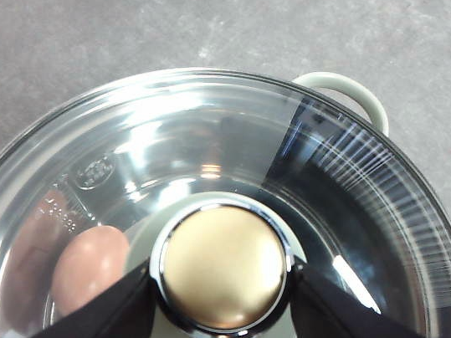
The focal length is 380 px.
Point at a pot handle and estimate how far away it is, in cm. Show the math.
Pixel: (341, 84)
Edges: (309, 72), (386, 117)
Size in pixels = √((386 - 309)² + (117 - 72)²) = 89 px
Physical size ≈ 5.7 cm
Depth = focal length × physical size / size in pixels = 380 × 5.7 / 89 = 24.3 cm
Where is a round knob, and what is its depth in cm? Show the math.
Pixel: (222, 258)
Edges: (169, 238), (277, 295)
Size in pixels = √((277 - 169)² + (295 - 238)²) = 122 px
Physical size ≈ 3.6 cm
Depth = focal length × physical size / size in pixels = 380 × 3.6 / 122 = 11.2 cm
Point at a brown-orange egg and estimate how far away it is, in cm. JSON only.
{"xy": [90, 264], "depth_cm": 23.2}
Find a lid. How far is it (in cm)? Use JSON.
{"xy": [136, 153], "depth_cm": 22.5}
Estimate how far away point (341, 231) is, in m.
0.248
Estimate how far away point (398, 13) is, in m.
0.441
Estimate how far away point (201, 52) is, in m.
0.396
